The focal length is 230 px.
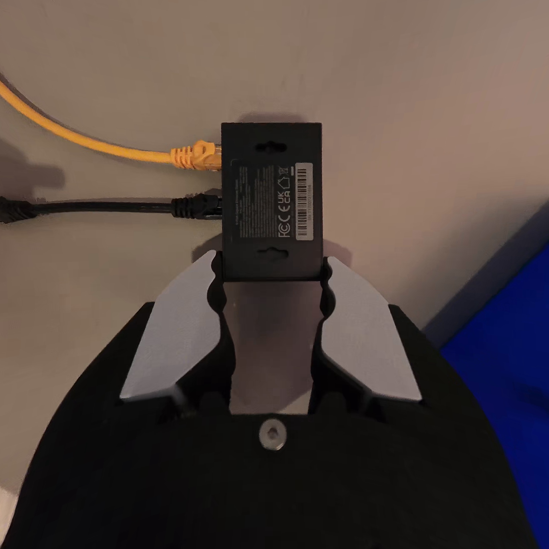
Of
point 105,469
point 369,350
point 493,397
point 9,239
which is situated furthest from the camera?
point 9,239

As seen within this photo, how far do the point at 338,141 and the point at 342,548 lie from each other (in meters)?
0.17

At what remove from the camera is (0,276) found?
0.516ft

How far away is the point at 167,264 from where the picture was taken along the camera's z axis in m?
0.16

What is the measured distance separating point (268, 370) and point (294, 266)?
0.314 ft

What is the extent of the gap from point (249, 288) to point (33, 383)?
18.2cm

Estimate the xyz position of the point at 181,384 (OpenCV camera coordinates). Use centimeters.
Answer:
(-2.5, 2.9, 6.2)

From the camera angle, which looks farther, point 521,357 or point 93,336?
point 93,336

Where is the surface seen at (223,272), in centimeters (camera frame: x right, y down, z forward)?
(-2.7, -0.1, 12.1)

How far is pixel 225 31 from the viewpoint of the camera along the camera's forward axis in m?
0.13

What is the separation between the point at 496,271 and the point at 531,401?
8.8cm

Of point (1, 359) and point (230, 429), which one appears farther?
point (1, 359)

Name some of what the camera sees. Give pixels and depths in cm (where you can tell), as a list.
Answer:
- yellow cord [197, 155]
- black switch [272, 202]: 12.1 cm
- counter [386, 89]: 13.7 cm

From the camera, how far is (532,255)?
0.16 metres

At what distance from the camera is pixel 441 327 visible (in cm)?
17.1

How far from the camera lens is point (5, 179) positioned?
0.472 ft

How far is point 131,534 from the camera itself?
3.6 cm

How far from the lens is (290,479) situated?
4.3 centimetres
